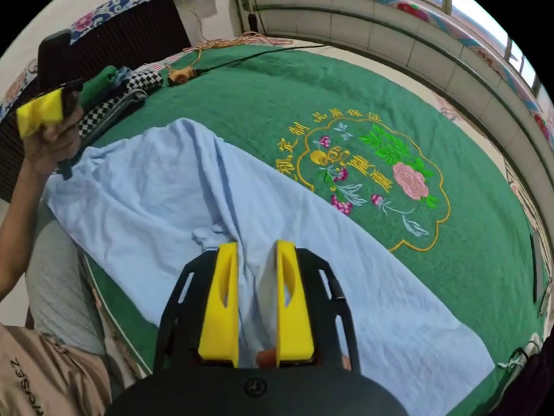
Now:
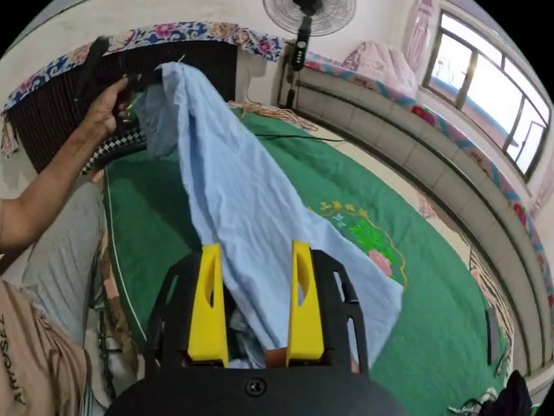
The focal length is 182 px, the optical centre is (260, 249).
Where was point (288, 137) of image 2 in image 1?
[256, 56]
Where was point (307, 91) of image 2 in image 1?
[271, 12]
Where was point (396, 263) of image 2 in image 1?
[432, 178]
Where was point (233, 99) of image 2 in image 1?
[189, 46]
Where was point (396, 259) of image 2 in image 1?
[431, 173]
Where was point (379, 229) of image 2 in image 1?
[400, 135]
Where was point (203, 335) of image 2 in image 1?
moved
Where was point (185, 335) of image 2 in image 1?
on the gripper
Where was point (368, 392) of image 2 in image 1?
on the gripper
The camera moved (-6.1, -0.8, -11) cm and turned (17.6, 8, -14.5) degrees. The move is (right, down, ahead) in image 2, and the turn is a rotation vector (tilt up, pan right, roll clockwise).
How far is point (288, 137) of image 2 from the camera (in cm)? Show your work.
Match in image 1: (256, 56)
Lens distortion: too large to triangulate
Depth ≈ 73.9 cm
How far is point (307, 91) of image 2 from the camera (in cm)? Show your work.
Match in image 1: (271, 12)
Lens distortion: too large to triangulate
Depth ≈ 122.2 cm
